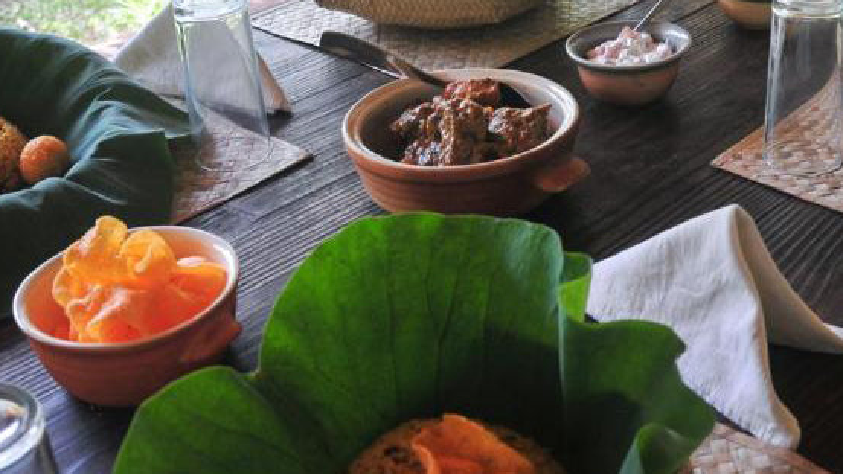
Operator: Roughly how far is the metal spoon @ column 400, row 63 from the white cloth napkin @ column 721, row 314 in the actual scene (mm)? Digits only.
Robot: 397
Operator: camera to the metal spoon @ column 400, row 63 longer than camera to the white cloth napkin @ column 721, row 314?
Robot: Yes.
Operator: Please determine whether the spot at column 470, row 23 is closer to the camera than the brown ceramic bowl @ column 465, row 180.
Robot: No.
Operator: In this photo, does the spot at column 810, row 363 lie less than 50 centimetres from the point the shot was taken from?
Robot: No.
